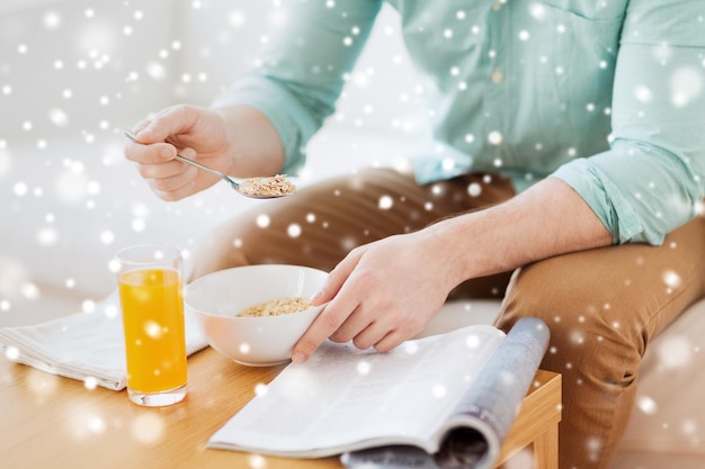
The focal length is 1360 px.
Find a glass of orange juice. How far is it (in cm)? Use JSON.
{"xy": [153, 323], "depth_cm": 113.8}
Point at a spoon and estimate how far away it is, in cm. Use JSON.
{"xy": [247, 185], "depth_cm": 134.3}
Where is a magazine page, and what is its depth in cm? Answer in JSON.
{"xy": [362, 397], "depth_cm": 112.8}
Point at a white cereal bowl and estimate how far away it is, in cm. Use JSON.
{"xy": [244, 295], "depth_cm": 130.4}
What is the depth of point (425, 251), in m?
1.26
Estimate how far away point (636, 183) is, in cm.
133.8
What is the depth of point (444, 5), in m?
1.58
